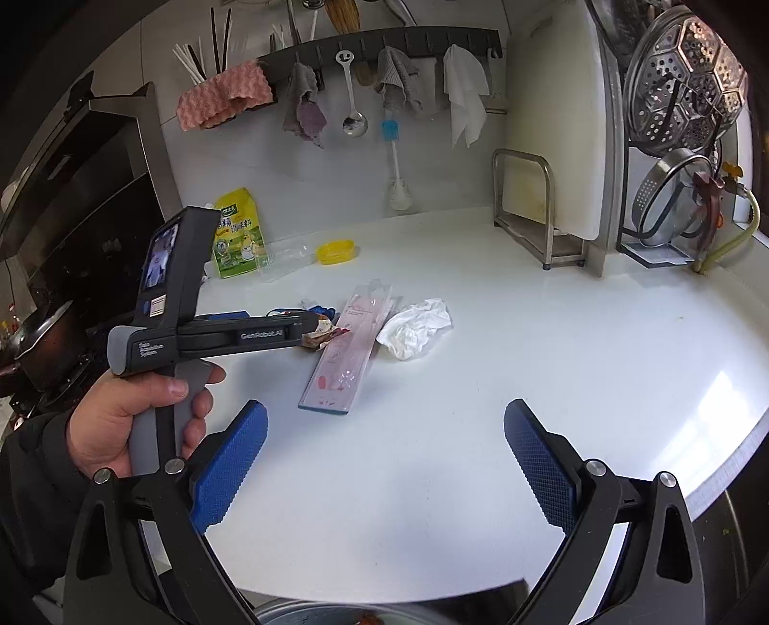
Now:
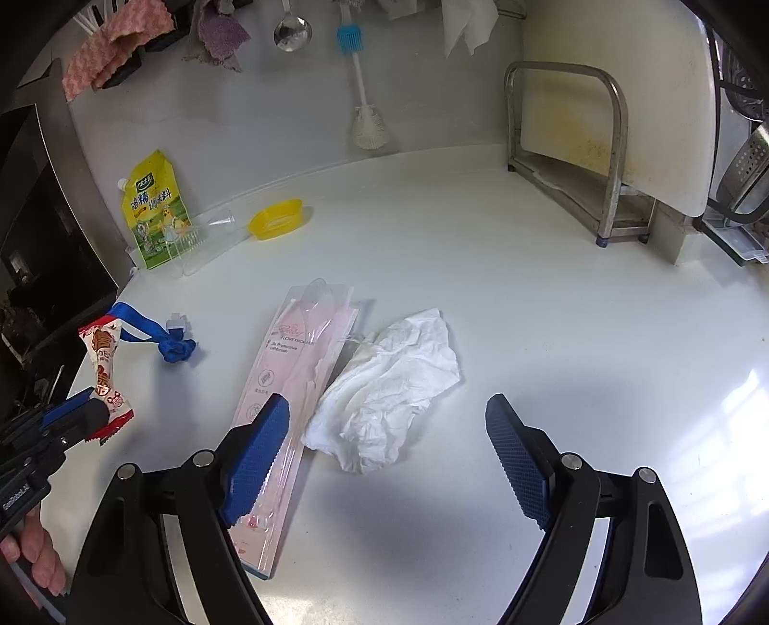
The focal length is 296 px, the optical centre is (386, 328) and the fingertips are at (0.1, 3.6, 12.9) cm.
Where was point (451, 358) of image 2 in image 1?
[446, 316]
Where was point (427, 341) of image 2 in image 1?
[435, 308]
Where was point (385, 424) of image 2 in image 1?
[416, 334]
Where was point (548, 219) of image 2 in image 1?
[513, 256]
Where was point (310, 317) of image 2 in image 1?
[370, 300]
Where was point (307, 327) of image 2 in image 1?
[370, 302]
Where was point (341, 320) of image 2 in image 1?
[387, 302]
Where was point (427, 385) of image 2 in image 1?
[435, 323]
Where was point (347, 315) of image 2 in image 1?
[388, 303]
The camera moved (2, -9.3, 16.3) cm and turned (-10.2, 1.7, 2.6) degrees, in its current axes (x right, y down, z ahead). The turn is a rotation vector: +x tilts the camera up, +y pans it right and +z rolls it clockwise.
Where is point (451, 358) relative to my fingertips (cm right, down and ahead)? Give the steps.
Match in image 1: (446, 316)
Lens distortion: small
Corrected for the turn = (446, 316) rotated by (10.2, -1.7, -2.6) degrees = (436, 260)
Parallax in y = 260 - 358 = -98 px
Pixels from centre = 260 - 328 = -68 px
Depth = (focal length · move down - pixels from centre · move ahead) / parallax = (296 · (-9.3) - (-68) · 16.3) / (-98) = (-2752.8 - (-1108.4)) / (-98) = -1644.4 / (-98) = 16.8 cm
Right of the camera = (x - centre x) · depth / focal length = (451 - 386) · 16.8 / 296 = 3.7 cm
Down from the camera = (y - centre y) · depth / focal length = (358 - 328) · 16.8 / 296 = 1.7 cm
From the fingertips = (right, down, depth) - fingertips = (3.7, 1.7, 16.8) - (0.1, 3.6, 12.9) = (3.6, -1.9, 3.9) cm
Between the fingers? no
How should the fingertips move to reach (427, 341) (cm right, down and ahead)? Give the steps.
Match in image 1: (435, 308)
Lens distortion: small
Corrected for the turn = (435, 308) rotated by (10.2, -1.7, -2.6) degrees = (425, 252)
Parallax in y = 252 - 341 = -89 px
Pixels from centre = 252 - 328 = -76 px
Depth = (focal length · move down - pixels from centre · move ahead) / parallax = (296 · (-9.3) - (-76) · 16.3) / (-89) = (-2752.8 - (-1238.8)) / (-89) = -1514 / (-89) = 17.0 cm
Right of the camera = (x - centre x) · depth / focal length = (427 - 386) · 17.0 / 296 = 2.4 cm
Down from the camera = (y - centre y) · depth / focal length = (341 - 328) · 17.0 / 296 = 0.7 cm
From the fingertips = (right, down, depth) - fingertips = (2.4, 0.7, 17.0) - (0.1, 3.6, 12.9) = (2.3, -2.9, 4.1) cm
Between the fingers? no
